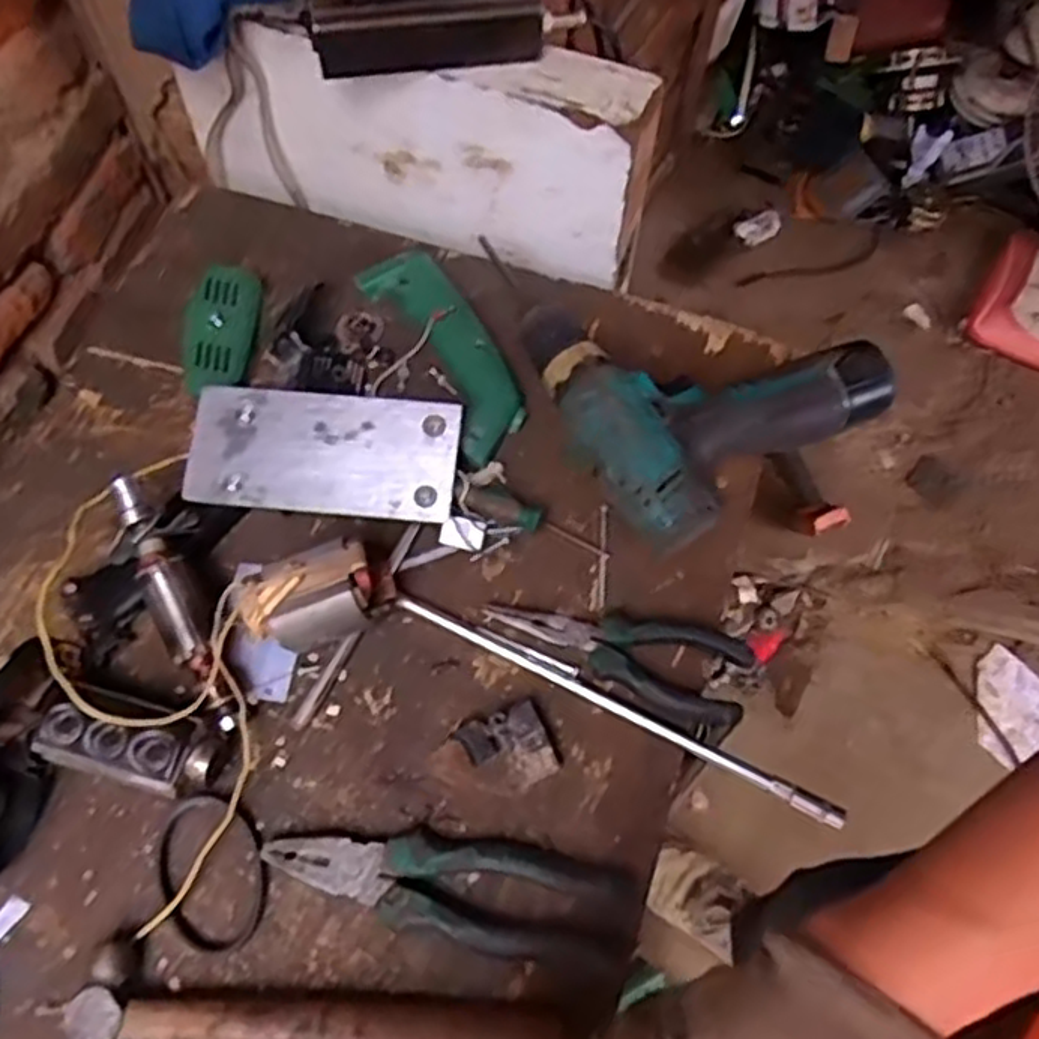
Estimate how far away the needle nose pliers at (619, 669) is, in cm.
53.4
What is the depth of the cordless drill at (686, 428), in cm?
58.5
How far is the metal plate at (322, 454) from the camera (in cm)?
55.9
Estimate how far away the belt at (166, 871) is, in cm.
47.9
